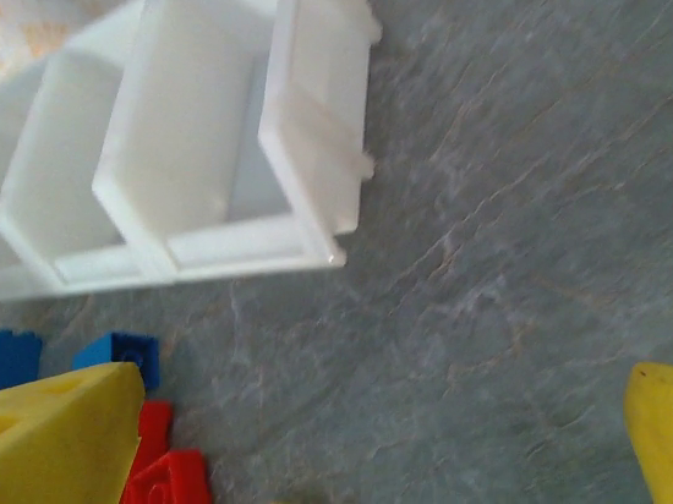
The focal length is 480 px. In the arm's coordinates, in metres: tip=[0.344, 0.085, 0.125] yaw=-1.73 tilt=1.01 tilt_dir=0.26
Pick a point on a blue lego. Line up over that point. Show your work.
Blue lego: at (118, 345)
Where the gripper would land: (543, 404)
Gap right in the picture ≈ -0.238 m
Gap up in the picture ≈ 0.037 m
Picture right, in the arm's axes = (cos(yaw), sin(yaw)) = (cos(-1.73), sin(-1.73)) = (-0.159, -0.987)
Picture up, in the arm's axes = (-sin(yaw), cos(yaw)) = (0.987, -0.159)
Move = gap right · picture right + gap up · picture up = -0.238 · (-0.159, -0.987) + 0.037 · (0.987, -0.159) = (0.074, 0.229) m
Goal = tip + move = (0.344, 0.085) + (0.074, 0.229) = (0.418, 0.314) m
Length of the move = √(0.074² + 0.229²) = 0.241 m
Lined up before moving (within 0.02 m)? 0.241 ≥ 0.02, so no
